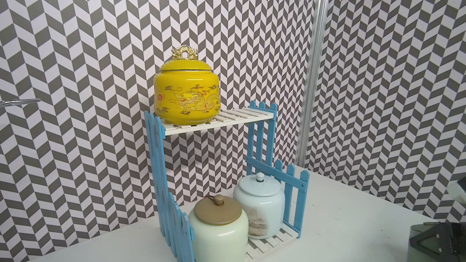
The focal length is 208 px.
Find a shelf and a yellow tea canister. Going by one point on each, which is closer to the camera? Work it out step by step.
Shelf: pixel (240, 115), depth ~ 49.5 cm
Yellow tea canister: pixel (187, 97), depth ~ 36.9 cm
Depths: 36.9 < 49.5
Closer: yellow tea canister
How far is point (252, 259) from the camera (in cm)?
45.8
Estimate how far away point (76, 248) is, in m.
0.501
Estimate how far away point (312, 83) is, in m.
0.853
